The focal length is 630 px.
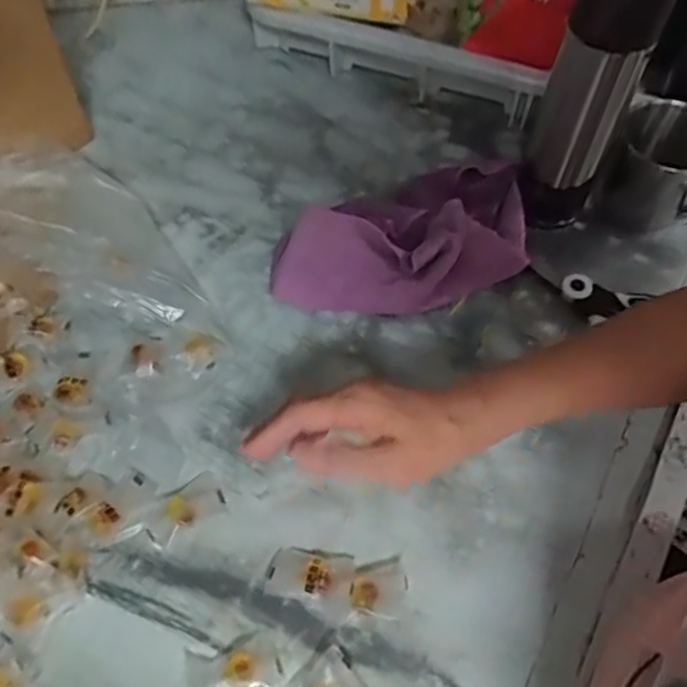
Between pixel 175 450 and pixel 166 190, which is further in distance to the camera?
pixel 166 190

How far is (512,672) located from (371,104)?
1.819 feet

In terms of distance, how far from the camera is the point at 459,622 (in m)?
0.401

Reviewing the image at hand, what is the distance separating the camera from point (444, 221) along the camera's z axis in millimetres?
542

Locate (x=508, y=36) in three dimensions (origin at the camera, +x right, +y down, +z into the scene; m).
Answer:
(0.168, -0.313, 0.637)

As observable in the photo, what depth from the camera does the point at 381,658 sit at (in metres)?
0.393

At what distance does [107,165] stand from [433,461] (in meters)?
0.460

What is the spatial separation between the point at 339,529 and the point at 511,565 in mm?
119

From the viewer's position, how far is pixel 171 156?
637 mm

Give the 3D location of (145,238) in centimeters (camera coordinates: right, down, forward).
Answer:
(-17.7, -9.4, 56.1)

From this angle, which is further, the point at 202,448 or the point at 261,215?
the point at 261,215

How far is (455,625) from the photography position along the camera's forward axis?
1.313ft

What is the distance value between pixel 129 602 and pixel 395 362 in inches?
10.15

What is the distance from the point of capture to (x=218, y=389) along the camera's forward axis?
0.496m

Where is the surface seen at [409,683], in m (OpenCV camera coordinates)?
(0.040, 0.210, 0.386)

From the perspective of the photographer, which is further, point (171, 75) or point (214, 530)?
point (171, 75)

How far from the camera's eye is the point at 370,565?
42.5 cm

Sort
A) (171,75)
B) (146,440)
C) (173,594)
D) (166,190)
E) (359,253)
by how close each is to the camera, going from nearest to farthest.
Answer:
(173,594), (146,440), (359,253), (166,190), (171,75)

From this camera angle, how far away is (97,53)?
0.723 meters

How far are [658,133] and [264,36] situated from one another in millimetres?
442

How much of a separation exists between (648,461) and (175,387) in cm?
36.3

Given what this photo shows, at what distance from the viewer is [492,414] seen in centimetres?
37.5

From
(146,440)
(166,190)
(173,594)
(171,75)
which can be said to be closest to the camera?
(173,594)
